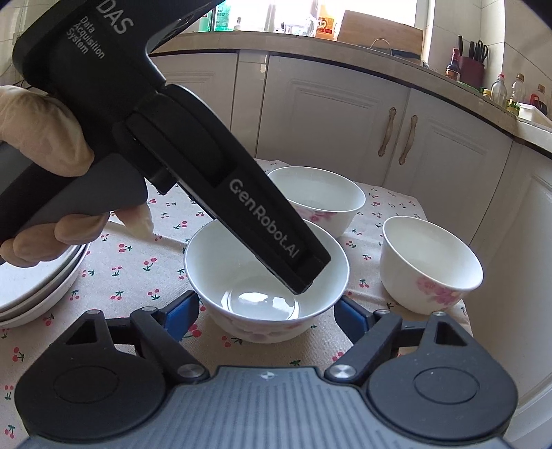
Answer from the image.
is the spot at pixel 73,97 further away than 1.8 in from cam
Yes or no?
yes
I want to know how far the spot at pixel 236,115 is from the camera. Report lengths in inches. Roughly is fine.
I'd say 26 in.
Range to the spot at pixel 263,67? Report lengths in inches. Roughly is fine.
Approximately 23 in.
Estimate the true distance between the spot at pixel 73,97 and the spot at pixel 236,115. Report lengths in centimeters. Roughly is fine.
Looks like 68 cm.
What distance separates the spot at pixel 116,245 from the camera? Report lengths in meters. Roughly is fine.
0.23 m from the camera.
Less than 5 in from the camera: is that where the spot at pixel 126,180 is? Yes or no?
yes
